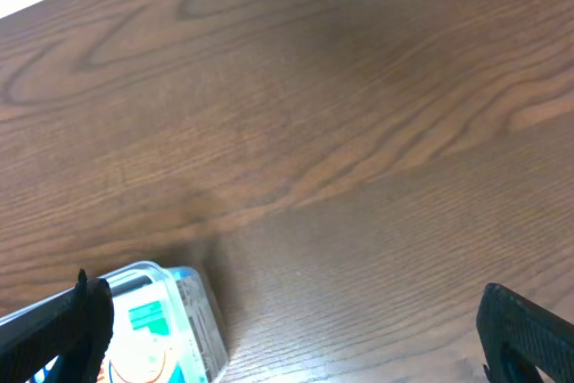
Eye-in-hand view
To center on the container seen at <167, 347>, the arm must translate left.
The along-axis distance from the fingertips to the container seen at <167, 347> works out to 6.3 in.
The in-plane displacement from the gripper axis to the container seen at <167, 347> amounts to 4.5 in left and 7.9 in down.
